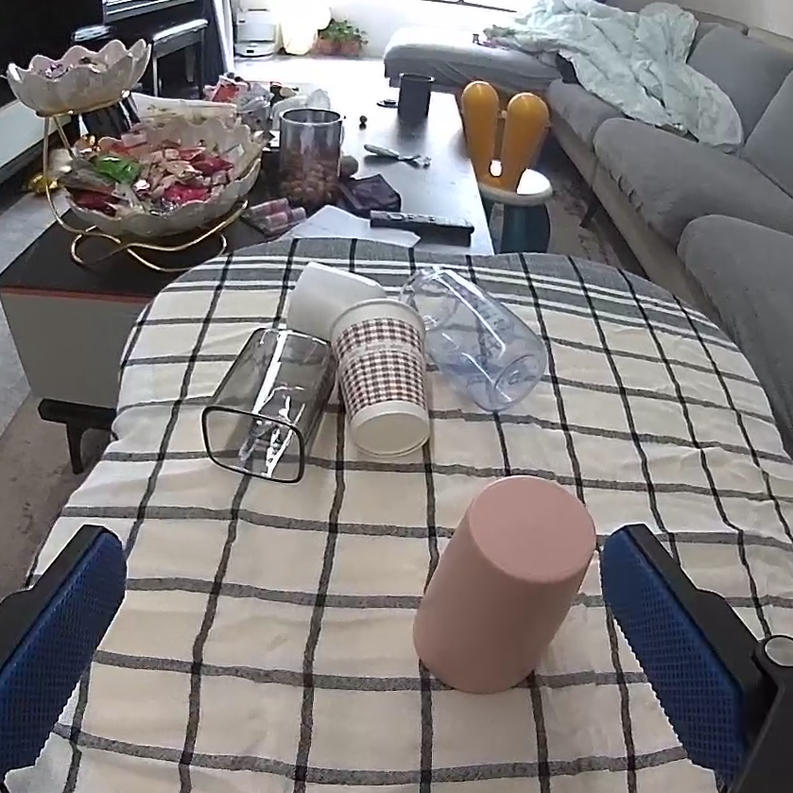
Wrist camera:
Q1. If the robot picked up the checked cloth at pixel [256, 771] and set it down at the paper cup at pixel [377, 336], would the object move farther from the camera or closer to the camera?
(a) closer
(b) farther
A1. (b) farther

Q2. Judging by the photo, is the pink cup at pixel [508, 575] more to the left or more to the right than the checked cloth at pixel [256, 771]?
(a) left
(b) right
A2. (b) right

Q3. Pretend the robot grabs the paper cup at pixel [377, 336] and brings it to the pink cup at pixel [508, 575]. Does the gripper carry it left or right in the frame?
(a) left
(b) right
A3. (b) right

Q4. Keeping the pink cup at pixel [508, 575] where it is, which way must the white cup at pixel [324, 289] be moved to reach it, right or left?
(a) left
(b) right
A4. (b) right

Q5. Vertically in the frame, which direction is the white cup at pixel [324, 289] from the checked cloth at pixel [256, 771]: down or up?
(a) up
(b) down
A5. (a) up

